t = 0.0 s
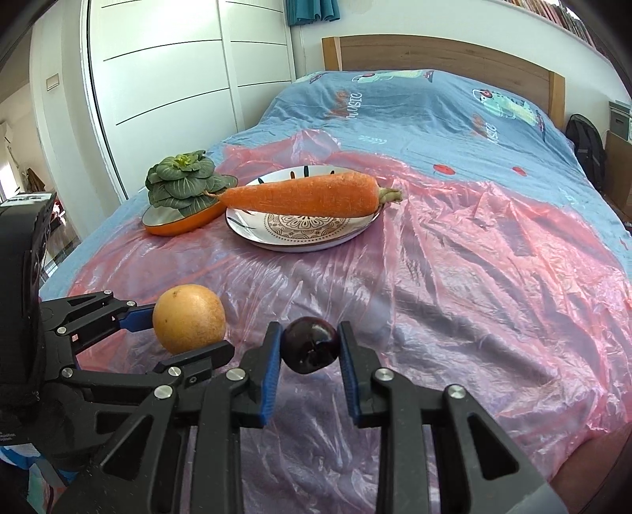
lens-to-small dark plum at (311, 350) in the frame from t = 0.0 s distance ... 10.5 centimeters.
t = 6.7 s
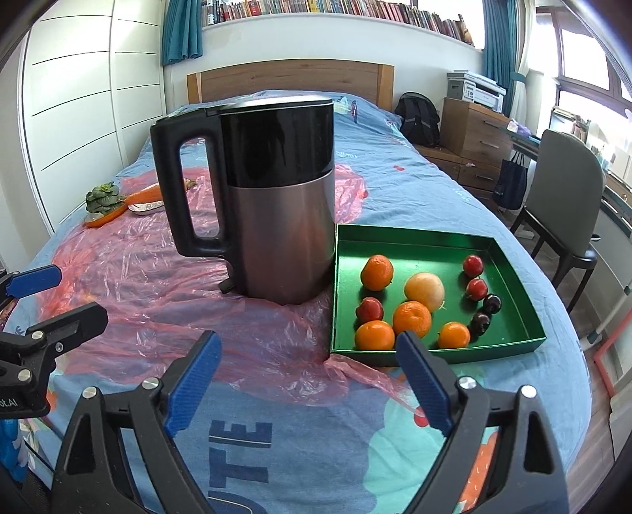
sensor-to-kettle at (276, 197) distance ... 21.7 centimeters.
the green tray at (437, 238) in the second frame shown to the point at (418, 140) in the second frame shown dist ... 145.5 centimeters.
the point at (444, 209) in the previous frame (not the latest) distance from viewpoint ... 25.4 centimeters.
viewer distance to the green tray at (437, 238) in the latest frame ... 36.9 centimeters.
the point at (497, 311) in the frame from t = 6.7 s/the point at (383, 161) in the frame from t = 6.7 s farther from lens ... The point at (383, 161) in the frame from t = 6.7 s.
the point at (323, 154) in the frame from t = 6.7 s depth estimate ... 21.4 centimeters.
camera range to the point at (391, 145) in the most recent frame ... 100.9 centimeters.
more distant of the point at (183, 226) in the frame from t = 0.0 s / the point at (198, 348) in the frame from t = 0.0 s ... The point at (183, 226) in the frame from t = 0.0 s.
